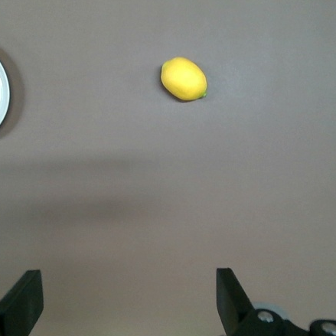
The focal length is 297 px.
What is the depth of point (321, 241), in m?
0.600
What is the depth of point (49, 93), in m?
0.561
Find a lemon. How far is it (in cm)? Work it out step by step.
Location: (183, 78)
Endpoints: (165, 61), (201, 97)
Apparent span = √((201 - 165)² + (97 - 61)²) = 51 px
True span ≈ 9.1 cm
Distance = focal length · true span / apparent span = 297 · 9.1 / 51 = 53.0 cm
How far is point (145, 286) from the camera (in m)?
0.627
